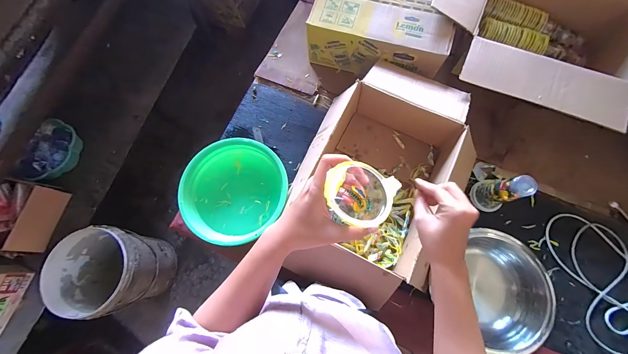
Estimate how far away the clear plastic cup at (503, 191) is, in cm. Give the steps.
Edges: (471, 202), (535, 180)
Actual span ≈ 14.5 cm
Span in the image = √((535 − 471)² + (202 − 180)²) = 68 px
Focal length ≈ 260 px
Distance = focal length × actual span ÷ span in the image = 260 × 14.5 ÷ 68 = 55.4 cm
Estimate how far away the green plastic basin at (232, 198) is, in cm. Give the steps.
Edges: (177, 191), (287, 191)
Actual span ≈ 25.5 cm
Span in the image = 287 − 177 = 110 px
Distance = focal length × actual span ÷ span in the image = 260 × 25.5 ÷ 110 = 60.3 cm
